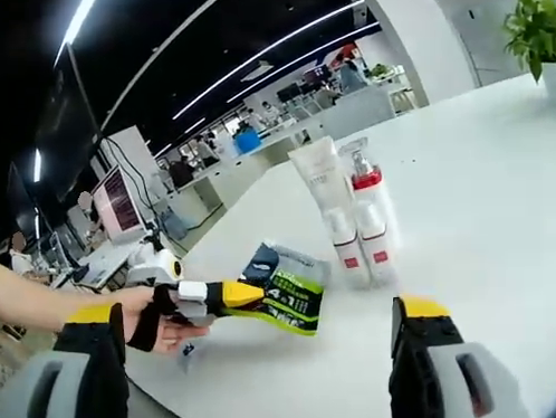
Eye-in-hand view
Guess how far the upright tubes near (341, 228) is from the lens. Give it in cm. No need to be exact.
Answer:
25
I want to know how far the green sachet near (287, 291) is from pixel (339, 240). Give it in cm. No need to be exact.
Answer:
9
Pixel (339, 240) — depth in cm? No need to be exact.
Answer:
26
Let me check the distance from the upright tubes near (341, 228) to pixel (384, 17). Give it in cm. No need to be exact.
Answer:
275
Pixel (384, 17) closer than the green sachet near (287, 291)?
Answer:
No
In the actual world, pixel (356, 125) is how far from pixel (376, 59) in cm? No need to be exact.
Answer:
502
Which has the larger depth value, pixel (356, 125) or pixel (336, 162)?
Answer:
pixel (356, 125)
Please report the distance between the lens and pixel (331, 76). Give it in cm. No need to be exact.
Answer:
416
